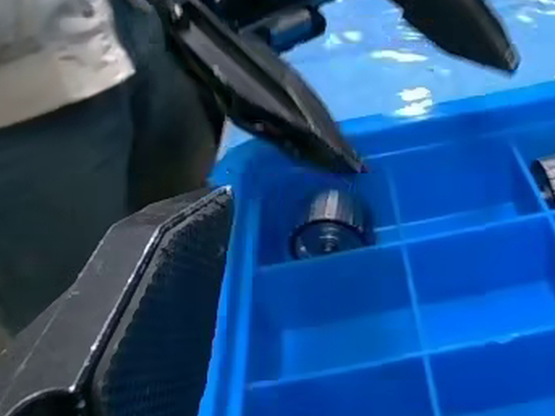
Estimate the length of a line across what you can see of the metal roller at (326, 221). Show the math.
True size ≈ 2.9 cm
Edge pixels: (296, 228), (367, 214)
Size in the image = √((367 − 296)² + (228 − 214)²) = 72 px
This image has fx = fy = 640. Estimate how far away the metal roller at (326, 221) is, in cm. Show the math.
Distance = focal length × true size / size in the image = 640 × 2.9 / 72 = 25.8 cm
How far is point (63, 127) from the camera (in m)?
0.57
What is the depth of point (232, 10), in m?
0.22
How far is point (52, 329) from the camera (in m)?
0.06
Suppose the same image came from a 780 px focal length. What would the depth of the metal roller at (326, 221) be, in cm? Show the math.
Distance = focal length × true size / size in the image = 780 × 2.9 / 72 = 31.4 cm
